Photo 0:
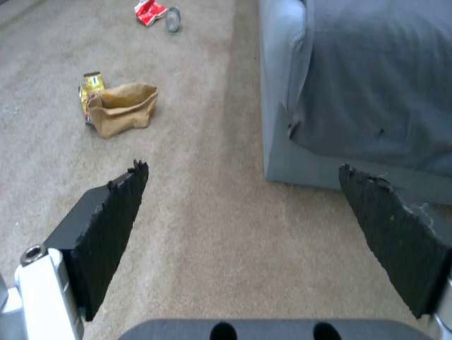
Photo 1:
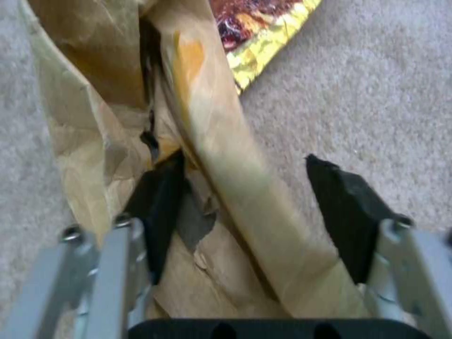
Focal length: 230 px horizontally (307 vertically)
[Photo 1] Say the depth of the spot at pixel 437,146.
16.7 cm
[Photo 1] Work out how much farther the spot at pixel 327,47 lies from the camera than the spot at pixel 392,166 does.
2.4 cm
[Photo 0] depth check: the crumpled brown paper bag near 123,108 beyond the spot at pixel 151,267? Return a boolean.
True
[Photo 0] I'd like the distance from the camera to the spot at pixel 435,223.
7.6 cm
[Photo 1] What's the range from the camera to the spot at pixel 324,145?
14.7 cm
